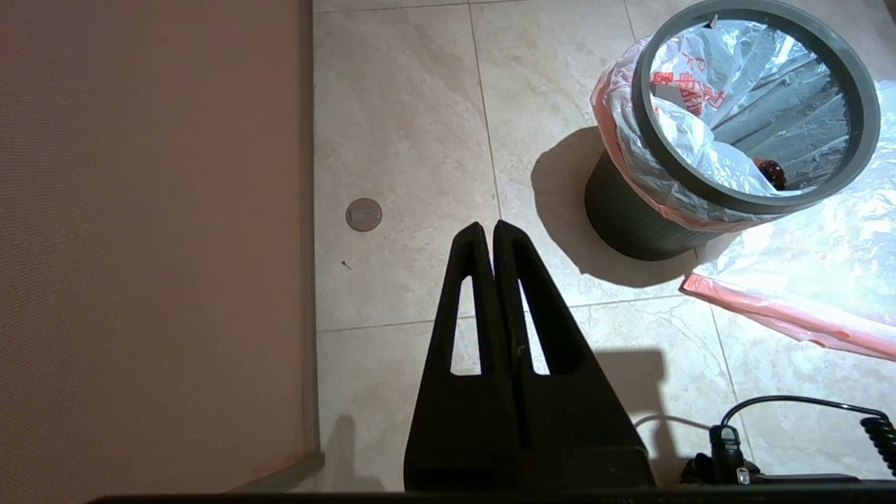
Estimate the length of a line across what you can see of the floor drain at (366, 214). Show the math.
Physical size ≈ 5.8 cm
Edge pixels: (346, 214), (381, 214)
Apparent size = 381 − 346 = 35 px
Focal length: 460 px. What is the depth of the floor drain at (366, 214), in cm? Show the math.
Distance from the camera = focal length × physical size ÷ apparent size = 460 × 5.8 ÷ 35 = 76.2 cm
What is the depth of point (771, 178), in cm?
53.2
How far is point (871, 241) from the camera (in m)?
0.67
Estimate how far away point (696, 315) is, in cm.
68.5
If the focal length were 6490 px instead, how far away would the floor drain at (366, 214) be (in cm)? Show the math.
Distance from the camera = focal length × physical size ÷ apparent size = 6490 × 5.8 ÷ 35 = 1075.5 cm
